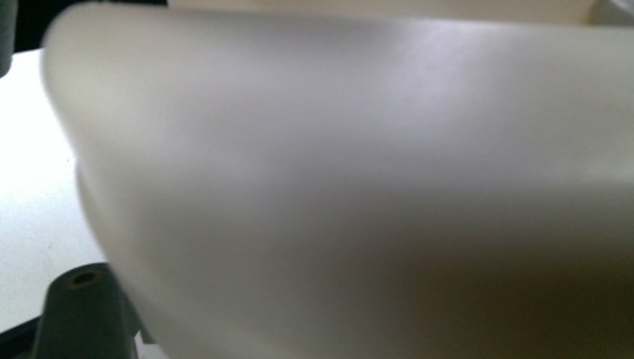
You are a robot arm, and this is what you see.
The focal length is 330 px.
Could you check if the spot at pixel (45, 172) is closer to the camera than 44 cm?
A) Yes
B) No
A) Yes
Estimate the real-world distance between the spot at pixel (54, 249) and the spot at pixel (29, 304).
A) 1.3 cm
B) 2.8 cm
B) 2.8 cm
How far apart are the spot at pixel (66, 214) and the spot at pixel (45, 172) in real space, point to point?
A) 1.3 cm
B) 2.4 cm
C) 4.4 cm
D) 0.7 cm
C) 4.4 cm
